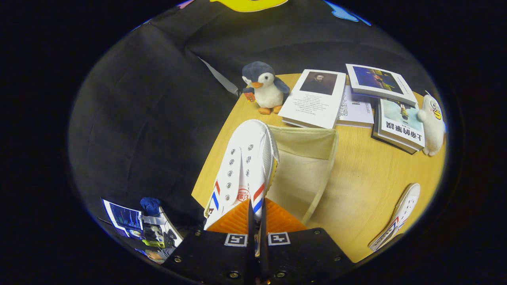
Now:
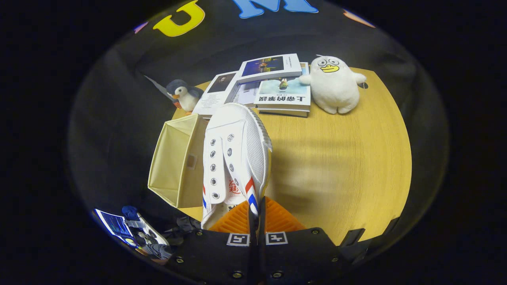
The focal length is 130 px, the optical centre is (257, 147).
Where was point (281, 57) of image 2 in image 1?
[390, 74]
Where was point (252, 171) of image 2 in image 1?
moved
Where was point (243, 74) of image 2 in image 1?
[359, 82]
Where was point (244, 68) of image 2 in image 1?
[354, 73]
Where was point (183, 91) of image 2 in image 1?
[270, 80]
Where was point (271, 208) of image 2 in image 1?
on the gripper
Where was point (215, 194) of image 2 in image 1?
moved
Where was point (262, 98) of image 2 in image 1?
[389, 124]
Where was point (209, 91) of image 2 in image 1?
[302, 88]
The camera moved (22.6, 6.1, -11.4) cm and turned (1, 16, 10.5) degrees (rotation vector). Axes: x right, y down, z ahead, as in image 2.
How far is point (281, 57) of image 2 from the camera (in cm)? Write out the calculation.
In image 1: (390, 74)
Lens distortion: too large to triangulate
Depth ≈ 38.2 cm
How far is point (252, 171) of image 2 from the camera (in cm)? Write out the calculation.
In image 1: it moved, so can't triangulate
Depth ≈ 11.8 cm
